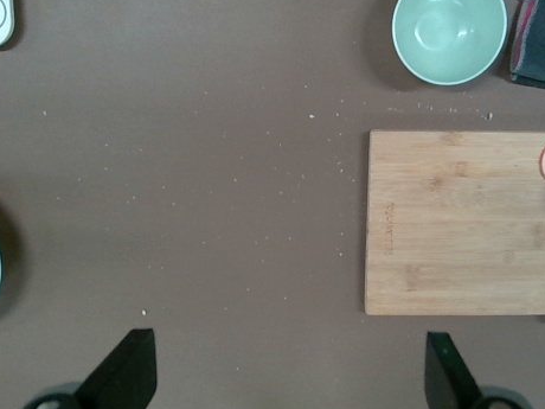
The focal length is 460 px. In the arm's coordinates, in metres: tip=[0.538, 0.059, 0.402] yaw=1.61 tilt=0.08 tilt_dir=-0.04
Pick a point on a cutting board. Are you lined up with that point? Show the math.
Cutting board: pixel (462, 204)
Spot straight below the gripper: (315, 160)
Error right in the picture: about 0.179 m
Error up in the picture: about -0.054 m
Picture right, in the arm's axes = (cos(yaw), sin(yaw)) = (cos(1.61), sin(1.61)) = (-0.039, 0.999)
Picture up, in the arm's axes = (-sin(yaw), cos(yaw)) = (-0.999, -0.039)
Move = error right * picture right + error up * picture up = 0.179 * (-0.039, 0.999) + (-0.054) * (-0.999, -0.039) = (0.047, 0.181) m
Target = tip + move = (0.538, 0.059) + (0.047, 0.181) = (0.585, 0.240) m
Distance to move = sqrt(0.047^2 + 0.181^2) = 0.187 m
Lined up (within 0.02 m)? 0.187 >= 0.02, so no
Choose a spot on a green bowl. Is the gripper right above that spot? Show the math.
Green bowl: pixel (449, 14)
Spot straight below the gripper: (315, 160)
Error right in the picture: about 0.153 m
Error up in the picture: about 0.166 m
Picture right, in the arm's axes = (cos(yaw), sin(yaw)) = (cos(1.61), sin(1.61)) = (-0.039, 0.999)
Picture up, in the arm's axes = (-sin(yaw), cos(yaw)) = (-0.999, -0.039)
Move = error right * picture right + error up * picture up = 0.153 * (-0.039, 0.999) + 0.166 * (-0.999, -0.039) = (-0.172, 0.146) m
Target = tip + move = (0.538, 0.059) + (-0.172, 0.146) = (0.366, 0.205) m
Distance to move = sqrt((-0.172)^2 + 0.146^2) = 0.226 m
Lined up (within 0.02 m)? 0.226 >= 0.02, so no
